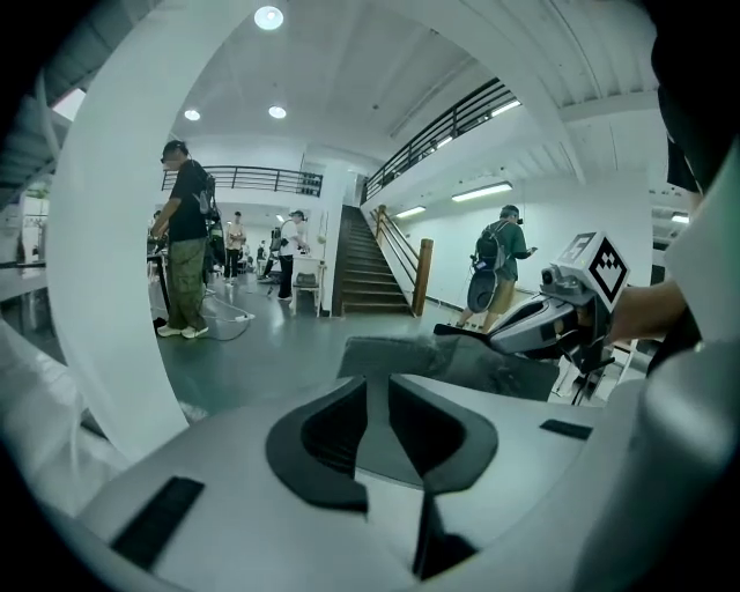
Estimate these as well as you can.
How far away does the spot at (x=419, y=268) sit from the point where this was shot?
2.439 m
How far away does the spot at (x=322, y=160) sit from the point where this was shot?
3.953 m
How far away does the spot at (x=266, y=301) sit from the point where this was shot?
2.344 m
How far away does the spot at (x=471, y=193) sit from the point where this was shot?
2.179 m
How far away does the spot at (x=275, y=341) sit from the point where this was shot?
1.400 m
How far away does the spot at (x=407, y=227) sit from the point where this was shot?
4.211 m
